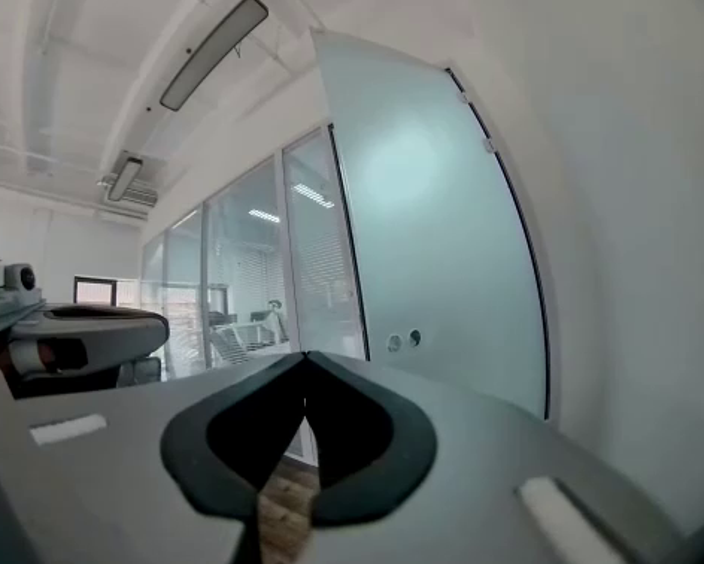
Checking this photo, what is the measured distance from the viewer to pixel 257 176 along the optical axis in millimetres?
1574

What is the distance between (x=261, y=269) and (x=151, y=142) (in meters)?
2.70

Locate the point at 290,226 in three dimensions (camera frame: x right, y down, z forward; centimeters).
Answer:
(-40.9, -37.0, 142.4)

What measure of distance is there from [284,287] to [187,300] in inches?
54.04

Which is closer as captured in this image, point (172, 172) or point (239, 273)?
point (239, 273)

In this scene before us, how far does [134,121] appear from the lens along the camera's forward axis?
152.9cm

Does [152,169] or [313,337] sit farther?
[152,169]

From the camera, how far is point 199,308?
1.86m

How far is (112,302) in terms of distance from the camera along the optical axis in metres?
2.42

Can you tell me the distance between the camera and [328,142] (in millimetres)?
1290

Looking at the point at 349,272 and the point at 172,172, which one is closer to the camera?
the point at 349,272

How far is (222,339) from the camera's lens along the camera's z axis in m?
1.70

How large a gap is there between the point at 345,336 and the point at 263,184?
49.99 inches

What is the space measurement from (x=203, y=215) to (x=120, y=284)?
2.46 meters

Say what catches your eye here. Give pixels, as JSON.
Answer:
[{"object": "door", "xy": [433, 242]}]

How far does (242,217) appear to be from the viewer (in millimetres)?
1634

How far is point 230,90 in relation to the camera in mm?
1672

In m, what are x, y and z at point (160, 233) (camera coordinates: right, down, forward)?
(-2.617, -0.588, 2.365)
